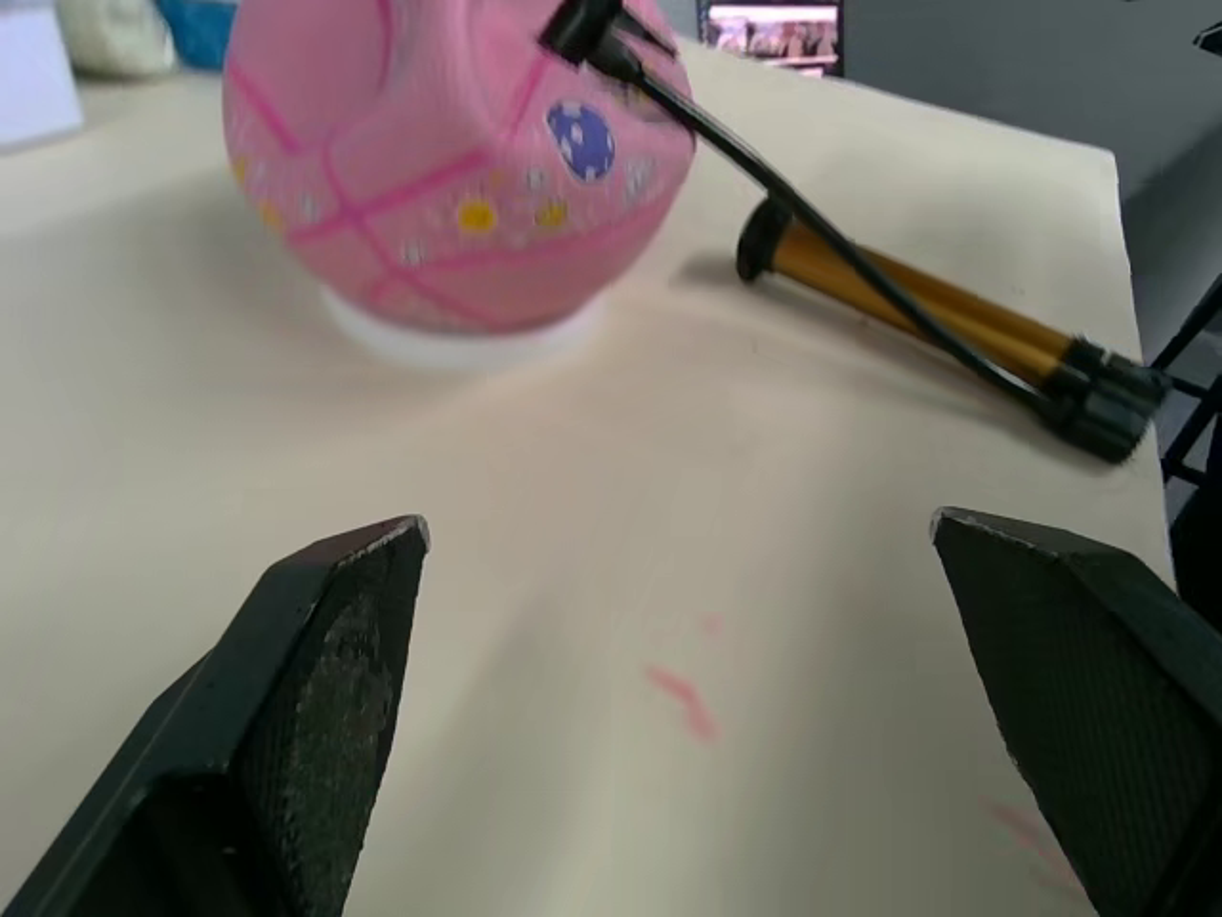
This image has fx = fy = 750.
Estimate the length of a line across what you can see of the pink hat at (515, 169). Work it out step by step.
Real size ~ 14.7 cm
Endpoints: (233, 169), (688, 169)
Size in pixels = 688 - 233 = 455 px
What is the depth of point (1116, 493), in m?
0.27
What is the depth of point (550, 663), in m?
0.18
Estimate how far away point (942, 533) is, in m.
0.10
